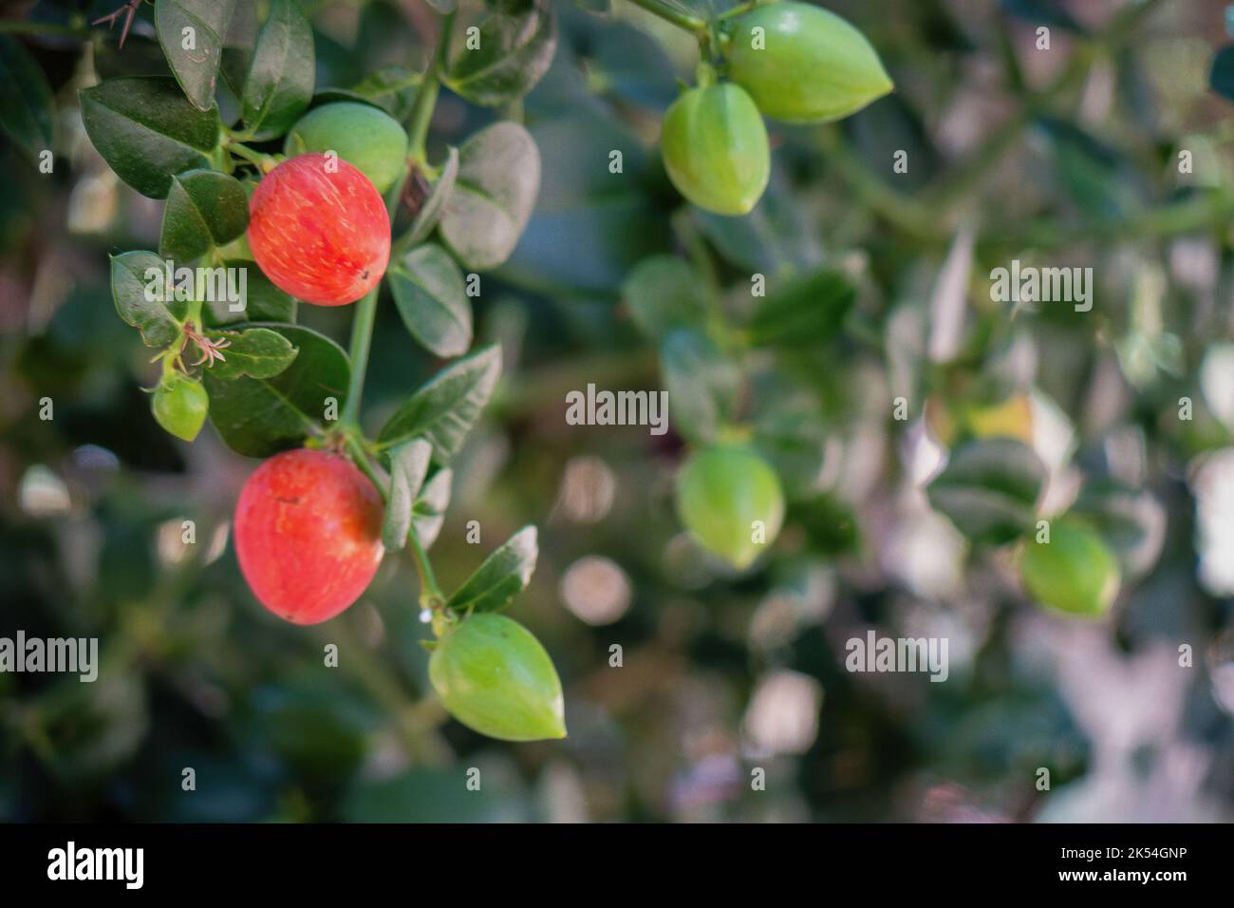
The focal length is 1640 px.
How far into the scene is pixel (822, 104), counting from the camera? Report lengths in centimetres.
37.8
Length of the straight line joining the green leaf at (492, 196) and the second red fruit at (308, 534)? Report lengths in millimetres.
97
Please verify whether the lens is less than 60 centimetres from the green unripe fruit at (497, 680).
yes
